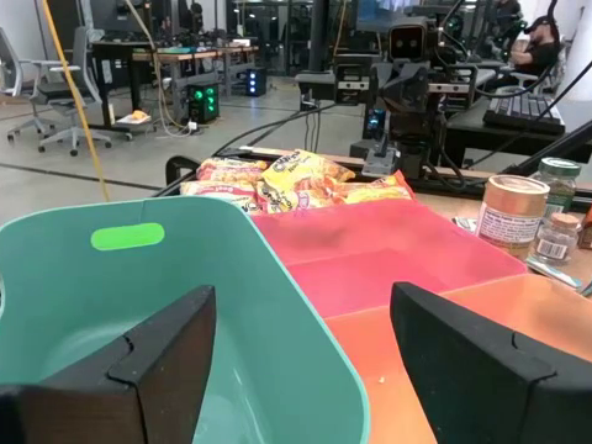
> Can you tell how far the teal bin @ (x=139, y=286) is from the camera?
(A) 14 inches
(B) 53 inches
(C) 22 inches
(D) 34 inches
A
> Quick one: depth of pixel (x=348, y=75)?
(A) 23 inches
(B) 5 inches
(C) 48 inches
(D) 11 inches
A
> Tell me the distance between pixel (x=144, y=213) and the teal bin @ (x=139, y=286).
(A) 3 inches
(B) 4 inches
A
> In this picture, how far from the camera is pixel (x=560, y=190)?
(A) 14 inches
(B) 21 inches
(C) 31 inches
B
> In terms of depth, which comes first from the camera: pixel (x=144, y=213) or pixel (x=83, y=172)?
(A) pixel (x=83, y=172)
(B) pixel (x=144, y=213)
B
